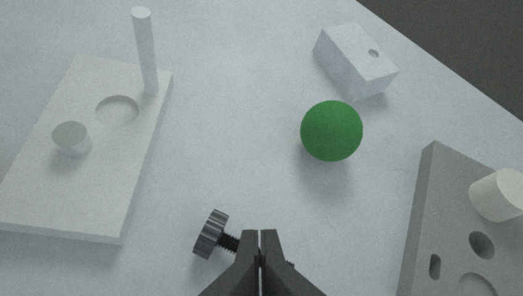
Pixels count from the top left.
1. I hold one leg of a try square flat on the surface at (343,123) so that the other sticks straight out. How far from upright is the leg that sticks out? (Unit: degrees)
21
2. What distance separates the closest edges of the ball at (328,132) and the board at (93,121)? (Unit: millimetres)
105
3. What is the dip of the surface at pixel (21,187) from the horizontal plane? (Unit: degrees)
0
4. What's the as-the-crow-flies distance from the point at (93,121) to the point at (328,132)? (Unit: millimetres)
160
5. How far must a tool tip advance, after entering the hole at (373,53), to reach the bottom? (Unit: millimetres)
4
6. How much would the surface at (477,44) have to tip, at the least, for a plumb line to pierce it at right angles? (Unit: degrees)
90
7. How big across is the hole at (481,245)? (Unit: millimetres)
21
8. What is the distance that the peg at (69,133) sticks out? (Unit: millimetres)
14
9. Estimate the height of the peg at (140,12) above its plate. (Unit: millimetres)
66
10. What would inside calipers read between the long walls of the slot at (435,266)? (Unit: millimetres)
8
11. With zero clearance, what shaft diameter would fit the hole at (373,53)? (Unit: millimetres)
11
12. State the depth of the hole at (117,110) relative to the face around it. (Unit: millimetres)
5
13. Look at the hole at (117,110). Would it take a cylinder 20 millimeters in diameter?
yes
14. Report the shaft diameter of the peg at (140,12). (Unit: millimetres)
11
